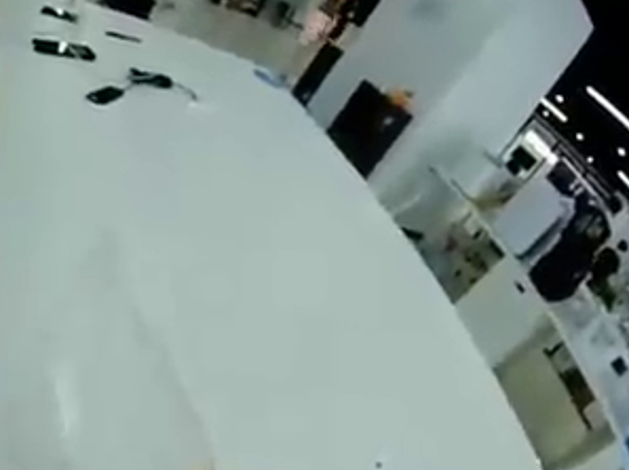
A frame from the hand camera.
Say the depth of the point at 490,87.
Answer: 2912 mm.
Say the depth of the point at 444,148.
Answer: 3117 mm.
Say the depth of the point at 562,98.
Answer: 5631 mm.
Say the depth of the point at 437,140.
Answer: 3029 mm.
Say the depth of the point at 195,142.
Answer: 933 mm.
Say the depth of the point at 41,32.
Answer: 919 mm.
